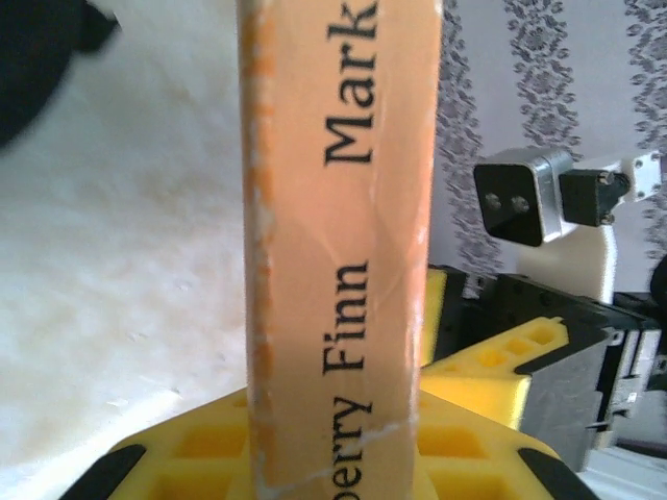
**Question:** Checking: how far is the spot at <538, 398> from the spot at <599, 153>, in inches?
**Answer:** 22.2

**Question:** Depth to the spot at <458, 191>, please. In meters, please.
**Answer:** 0.694

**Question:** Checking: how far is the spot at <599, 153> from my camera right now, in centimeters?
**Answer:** 56.7

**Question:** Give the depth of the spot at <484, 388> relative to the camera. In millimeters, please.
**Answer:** 134

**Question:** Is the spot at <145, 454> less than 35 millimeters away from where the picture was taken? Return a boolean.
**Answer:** false

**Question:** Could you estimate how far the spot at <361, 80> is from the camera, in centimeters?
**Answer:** 4.7

